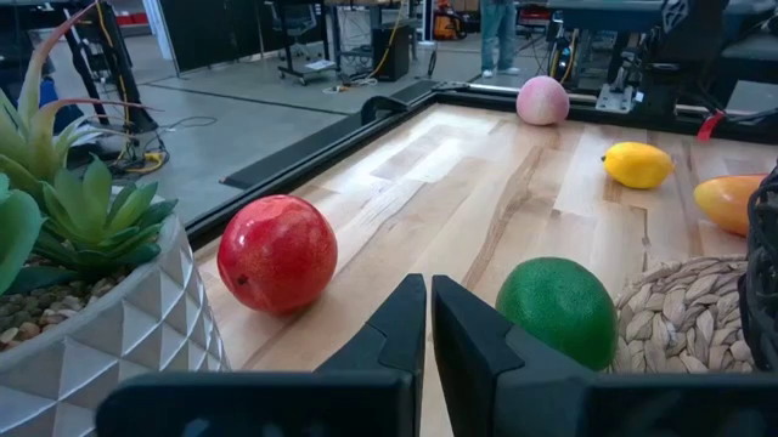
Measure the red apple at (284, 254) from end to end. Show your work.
True size: about 7.9 cm
Opposite edges: (218, 254), (336, 254)
Size in pixels = 336 - 218 = 118 px
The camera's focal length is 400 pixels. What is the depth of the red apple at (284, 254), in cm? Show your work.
Distance = focal length * true size / size in pixels = 400 * 7.9 / 118 = 26.8 cm
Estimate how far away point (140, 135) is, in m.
3.32
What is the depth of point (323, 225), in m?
0.28
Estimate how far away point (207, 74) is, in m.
5.04
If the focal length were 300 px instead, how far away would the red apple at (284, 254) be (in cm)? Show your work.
Distance = focal length * true size / size in pixels = 300 * 7.9 / 118 = 20.1 cm
